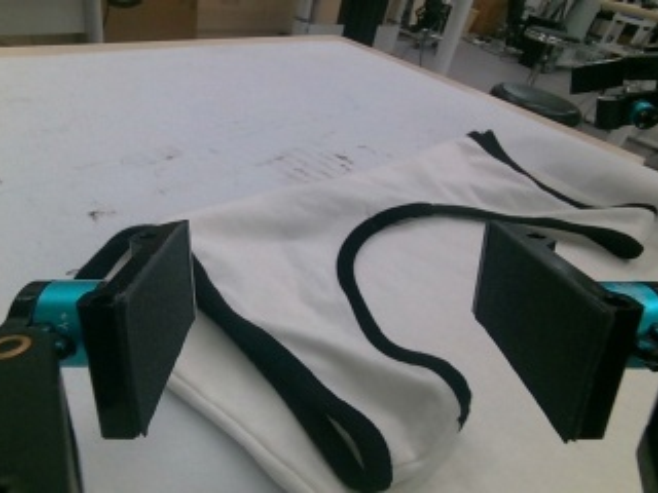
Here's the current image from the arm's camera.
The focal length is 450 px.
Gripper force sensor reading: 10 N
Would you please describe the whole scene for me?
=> A pale garment with dark trim lies on a large white work surface, between two black gripper fingers with teal parts. Behind the table is a cluttered room with a round stool and other furniture.
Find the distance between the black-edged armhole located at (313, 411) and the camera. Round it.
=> 6 inches
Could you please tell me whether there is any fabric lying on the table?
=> Yes, there is fabric lying on the table.
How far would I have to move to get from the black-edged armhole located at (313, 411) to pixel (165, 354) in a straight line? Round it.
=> 3 inches
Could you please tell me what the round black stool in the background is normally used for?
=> A stool is normally used for sitting on.
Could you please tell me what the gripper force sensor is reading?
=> The gripper force sensor is reading 10 N.
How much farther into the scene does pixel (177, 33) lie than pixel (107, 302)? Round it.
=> 84 inches
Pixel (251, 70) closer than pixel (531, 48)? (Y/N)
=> Y
